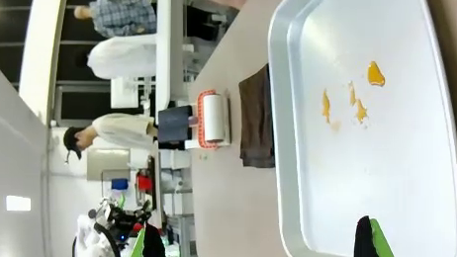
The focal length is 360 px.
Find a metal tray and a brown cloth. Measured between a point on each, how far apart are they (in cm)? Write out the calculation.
Metal tray: pixel (355, 13), depth ~ 37.6 cm
Brown cloth: pixel (256, 145), depth ~ 64.0 cm
Offset across the image ~ 19.1 cm
Depth offset = 64.0 - 37.6 = 26.4 cm
Total distance = sqrt(offset across the image**2 + depth offset**2) = sqrt(19.1**2 + 26.4**2) = 32.6 cm
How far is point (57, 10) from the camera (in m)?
4.85
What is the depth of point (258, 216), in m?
0.65
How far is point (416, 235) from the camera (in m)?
0.28
